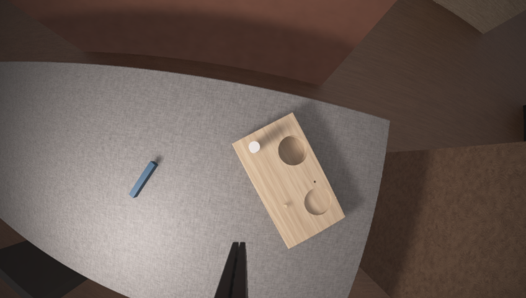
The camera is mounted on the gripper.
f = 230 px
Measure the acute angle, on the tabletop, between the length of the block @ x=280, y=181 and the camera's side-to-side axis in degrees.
62

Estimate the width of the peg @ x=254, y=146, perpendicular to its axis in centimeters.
1.8

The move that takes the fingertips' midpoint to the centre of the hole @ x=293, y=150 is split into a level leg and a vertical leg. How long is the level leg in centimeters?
9.9

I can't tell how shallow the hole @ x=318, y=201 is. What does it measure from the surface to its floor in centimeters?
0.8

